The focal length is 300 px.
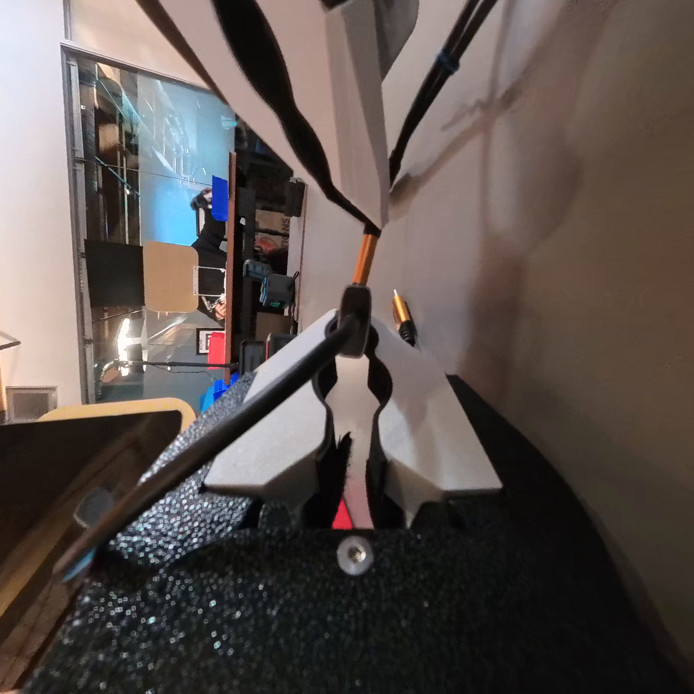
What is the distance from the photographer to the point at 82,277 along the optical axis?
325.8 cm

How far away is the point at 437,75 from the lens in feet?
0.465

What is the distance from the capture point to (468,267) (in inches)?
5.14

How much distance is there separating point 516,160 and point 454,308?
6.0cm

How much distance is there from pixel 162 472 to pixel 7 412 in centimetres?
470.3

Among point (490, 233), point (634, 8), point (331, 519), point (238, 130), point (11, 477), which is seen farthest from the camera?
point (238, 130)

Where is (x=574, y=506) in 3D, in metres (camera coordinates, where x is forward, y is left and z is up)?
(0.060, -0.046, -0.032)

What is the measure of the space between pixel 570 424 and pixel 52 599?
0.817 m

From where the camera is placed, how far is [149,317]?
11.699ft

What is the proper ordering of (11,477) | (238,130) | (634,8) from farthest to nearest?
1. (238,130)
2. (11,477)
3. (634,8)

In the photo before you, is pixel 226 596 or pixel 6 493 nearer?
pixel 226 596

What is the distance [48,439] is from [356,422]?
1.569 ft

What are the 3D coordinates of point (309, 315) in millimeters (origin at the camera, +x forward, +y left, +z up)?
(435, 53, 46)

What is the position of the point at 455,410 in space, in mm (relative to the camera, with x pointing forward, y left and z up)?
(82, -30, -17)

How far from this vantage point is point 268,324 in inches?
24.07

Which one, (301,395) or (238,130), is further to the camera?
(238,130)

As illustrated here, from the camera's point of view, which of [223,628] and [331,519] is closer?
[223,628]

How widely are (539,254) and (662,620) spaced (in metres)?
0.098

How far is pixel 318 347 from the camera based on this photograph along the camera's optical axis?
3.17 inches

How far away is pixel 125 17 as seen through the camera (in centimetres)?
292.3

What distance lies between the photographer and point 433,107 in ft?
0.524

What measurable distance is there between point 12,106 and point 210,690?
15.192 feet

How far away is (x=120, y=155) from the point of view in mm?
3176
